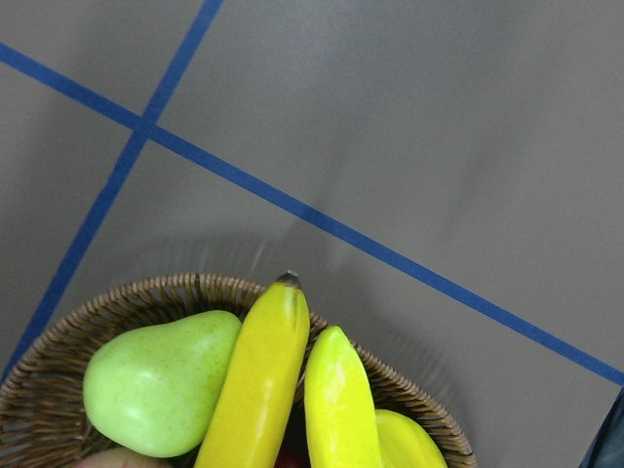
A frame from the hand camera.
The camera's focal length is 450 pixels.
- the green pear located at x=152, y=382 measured width: 7.0 cm
- more distant: the round wicker basket located at x=46, y=431 or the green pear located at x=152, y=382: the round wicker basket
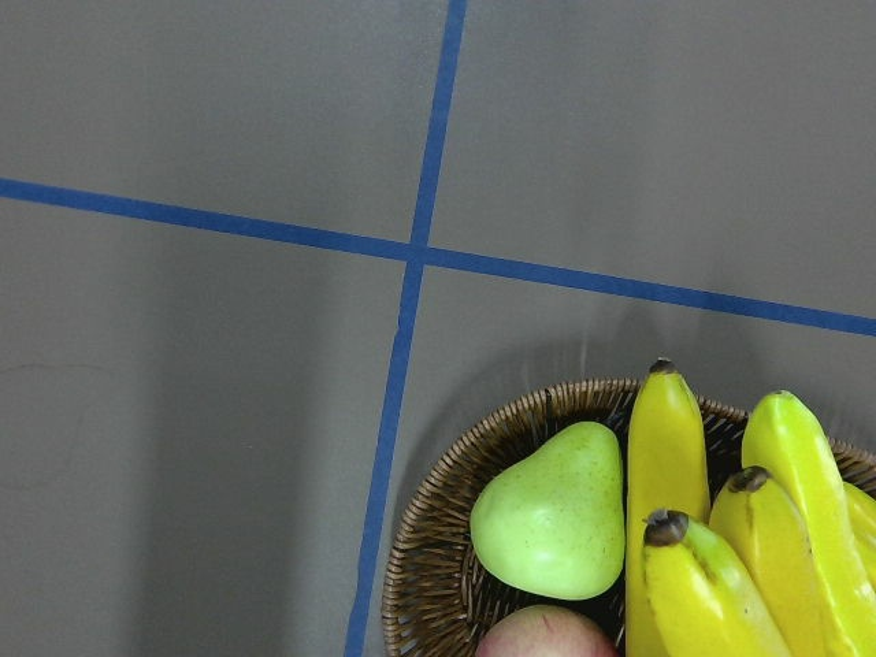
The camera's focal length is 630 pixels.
- more distant: the round wicker basket located at x=442, y=601 or the green pear located at x=549, y=516: the round wicker basket
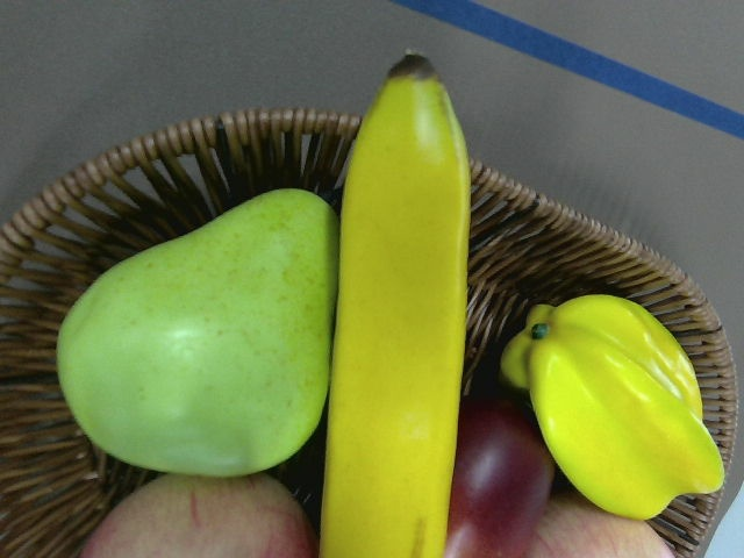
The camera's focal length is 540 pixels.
- more distant: the red apple located at x=179, y=516 or the green pear located at x=194, y=348: the red apple
